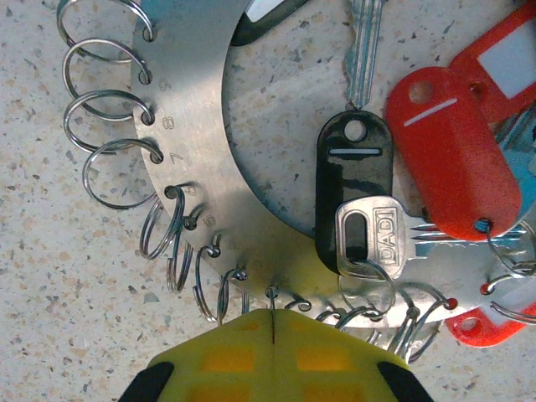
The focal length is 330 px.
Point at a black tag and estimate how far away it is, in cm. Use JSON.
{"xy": [354, 169], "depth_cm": 9.7}
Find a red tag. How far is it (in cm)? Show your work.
Location: (464, 179)
Edge pixels: (412, 74), (482, 217)
Size in the image = sqrt((482 - 412)**2 + (217 - 74)**2) = 159 px
Actual size ~ 4.4 cm
Distance = focal length * actual size / size in the image = 330 * 4.4 / 159 = 9.1 cm
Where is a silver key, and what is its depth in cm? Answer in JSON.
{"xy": [400, 238], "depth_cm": 10.1}
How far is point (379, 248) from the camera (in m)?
0.10
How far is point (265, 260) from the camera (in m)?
0.11
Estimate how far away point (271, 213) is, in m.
0.10
